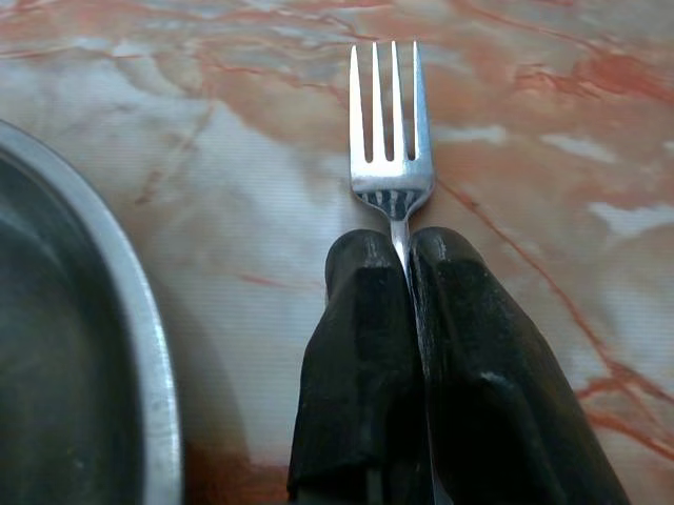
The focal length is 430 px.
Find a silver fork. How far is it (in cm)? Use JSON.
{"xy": [396, 184], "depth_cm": 13.0}
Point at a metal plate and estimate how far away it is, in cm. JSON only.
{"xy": [90, 433], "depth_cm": 8.8}
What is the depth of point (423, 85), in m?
0.15
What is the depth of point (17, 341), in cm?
9.8
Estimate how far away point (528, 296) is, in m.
0.11
